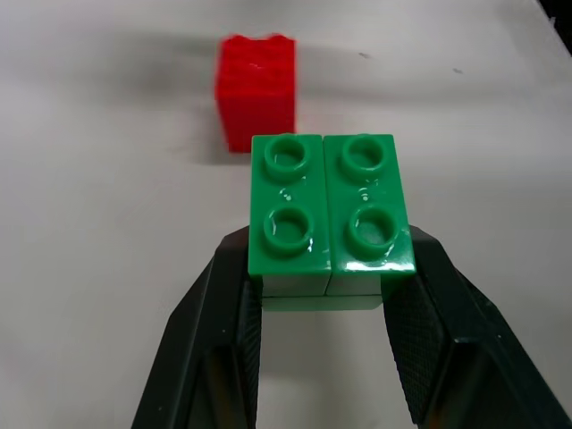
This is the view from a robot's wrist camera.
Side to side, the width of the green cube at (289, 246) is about 0.6 inches.
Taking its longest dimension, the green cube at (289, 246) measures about 1.5 inches.
